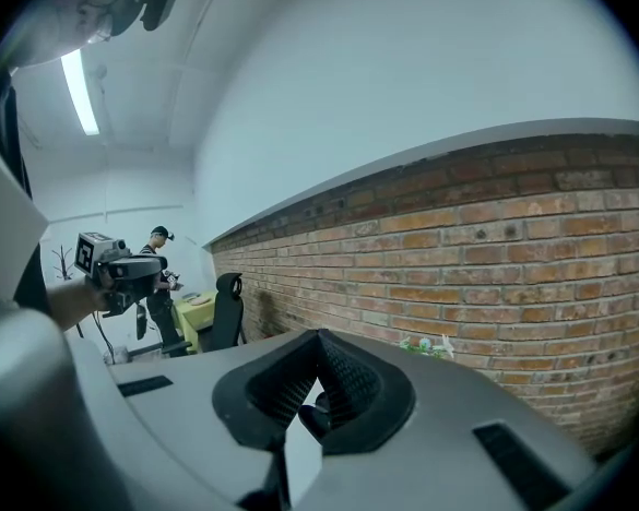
Question: Checking: how far is the surface at <279, 108> from my camera right now?
Answer: approx. 0.58 metres

Question: need distance the surface at <378, 315> to the surface at <178, 227>
Answer: approx. 2.97 metres

Question: Depth to the surface at <397, 204>, please.
Answer: approx. 0.49 metres

Question: Estimate the distance from the camera to the surface at <178, 227>.
Answer: approx. 2.13 metres

Question: Please compute the straight-line distance between the surface at <173, 191> and the surface at <397, 204>.
Answer: approx. 3.17 metres

